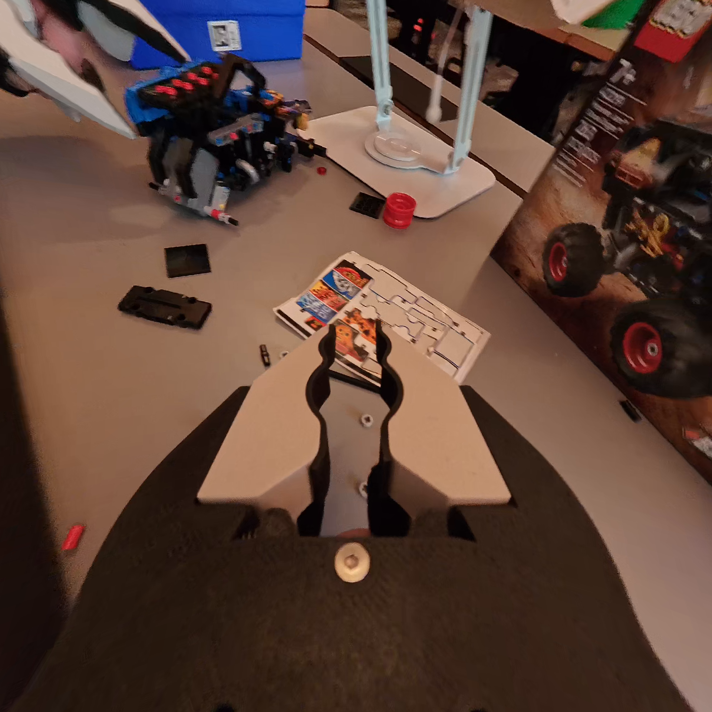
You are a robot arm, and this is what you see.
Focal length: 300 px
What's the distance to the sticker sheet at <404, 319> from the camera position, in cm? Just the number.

24.7

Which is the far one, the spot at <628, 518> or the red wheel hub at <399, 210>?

red wheel hub at <399, 210>

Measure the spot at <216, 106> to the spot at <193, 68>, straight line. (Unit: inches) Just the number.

1.4

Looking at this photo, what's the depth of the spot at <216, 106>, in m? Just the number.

0.230

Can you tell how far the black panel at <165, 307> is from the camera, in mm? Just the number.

214

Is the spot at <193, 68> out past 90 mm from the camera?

Yes.

